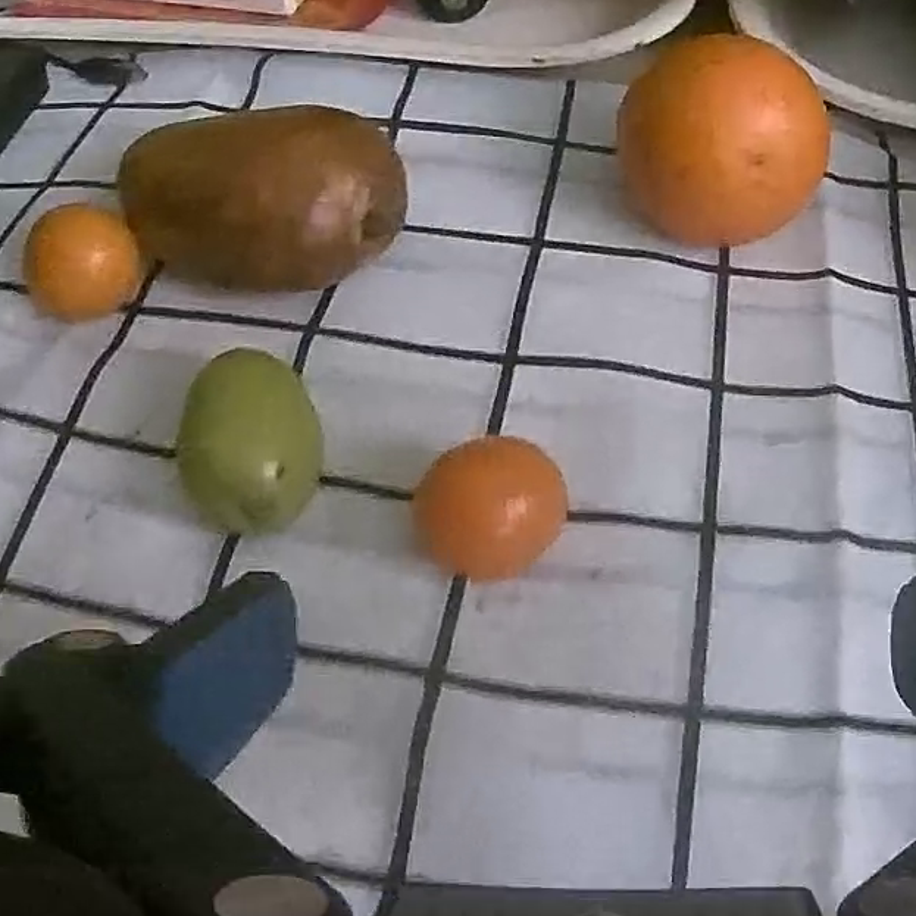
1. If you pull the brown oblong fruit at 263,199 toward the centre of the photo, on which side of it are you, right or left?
right
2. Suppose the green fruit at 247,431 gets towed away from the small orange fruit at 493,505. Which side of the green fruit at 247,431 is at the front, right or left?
left
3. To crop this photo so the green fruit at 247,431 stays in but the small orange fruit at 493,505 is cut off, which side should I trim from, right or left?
right
